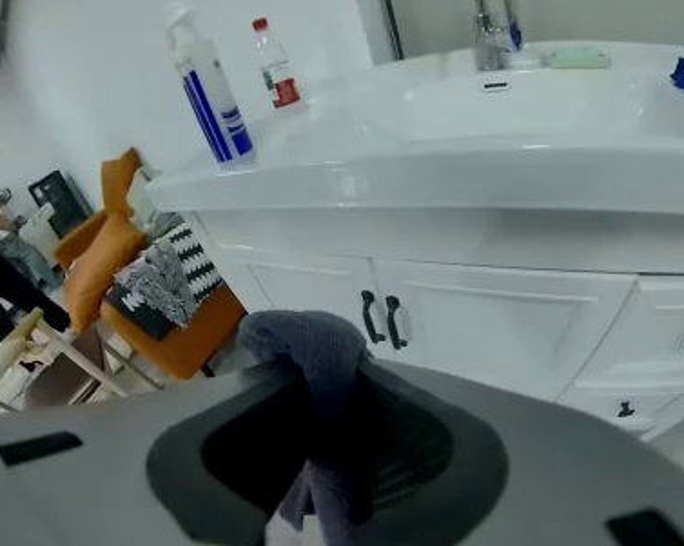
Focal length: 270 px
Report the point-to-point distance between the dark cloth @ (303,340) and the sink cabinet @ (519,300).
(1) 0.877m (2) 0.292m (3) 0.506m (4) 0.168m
(2)

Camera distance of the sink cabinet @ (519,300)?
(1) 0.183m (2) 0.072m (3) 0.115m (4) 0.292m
(4)

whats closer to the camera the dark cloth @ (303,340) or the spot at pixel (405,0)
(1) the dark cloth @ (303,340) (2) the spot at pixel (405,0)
(1)

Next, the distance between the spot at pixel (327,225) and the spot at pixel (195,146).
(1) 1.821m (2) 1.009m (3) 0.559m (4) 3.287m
(2)

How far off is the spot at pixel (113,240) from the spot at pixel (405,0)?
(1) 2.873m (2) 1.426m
(2)

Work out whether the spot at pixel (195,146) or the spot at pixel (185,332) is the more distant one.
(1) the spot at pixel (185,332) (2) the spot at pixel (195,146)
(2)

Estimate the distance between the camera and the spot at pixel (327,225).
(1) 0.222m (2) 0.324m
(2)

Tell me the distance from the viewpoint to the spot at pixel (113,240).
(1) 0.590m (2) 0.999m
(2)

